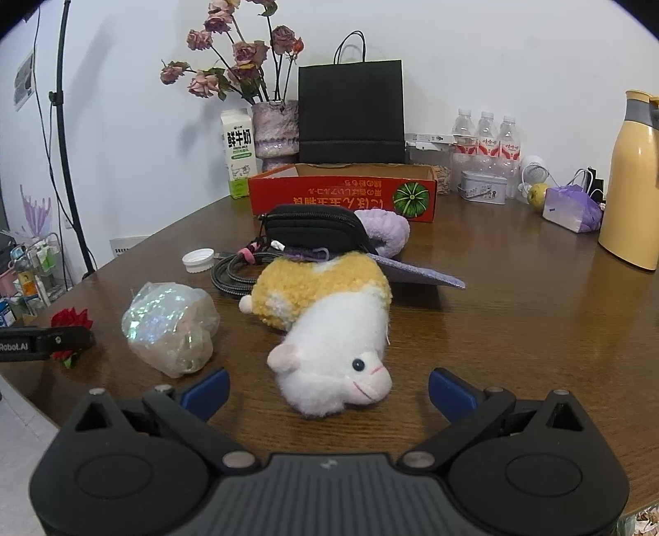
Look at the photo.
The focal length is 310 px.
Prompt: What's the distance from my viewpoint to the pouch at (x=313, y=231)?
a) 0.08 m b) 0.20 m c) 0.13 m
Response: b) 0.20 m

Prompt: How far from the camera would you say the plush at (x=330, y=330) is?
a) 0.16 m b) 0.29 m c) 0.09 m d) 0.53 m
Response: a) 0.16 m

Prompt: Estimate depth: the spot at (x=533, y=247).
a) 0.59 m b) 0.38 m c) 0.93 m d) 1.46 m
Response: b) 0.38 m

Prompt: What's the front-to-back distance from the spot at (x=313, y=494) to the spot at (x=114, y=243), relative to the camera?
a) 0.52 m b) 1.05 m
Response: b) 1.05 m

